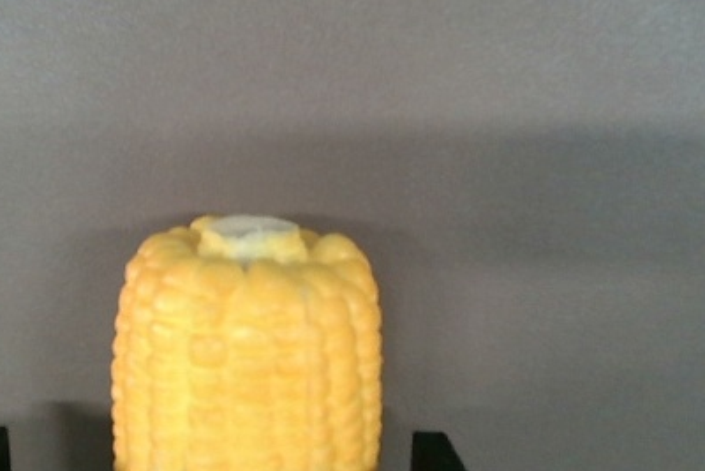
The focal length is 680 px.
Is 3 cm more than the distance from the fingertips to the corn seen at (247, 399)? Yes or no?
No
